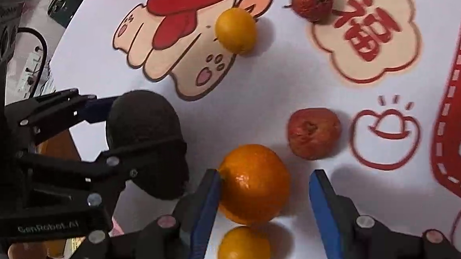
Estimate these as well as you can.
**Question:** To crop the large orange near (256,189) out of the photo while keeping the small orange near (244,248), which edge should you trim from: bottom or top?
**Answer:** Top

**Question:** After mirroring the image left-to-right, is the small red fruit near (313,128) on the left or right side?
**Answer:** Left

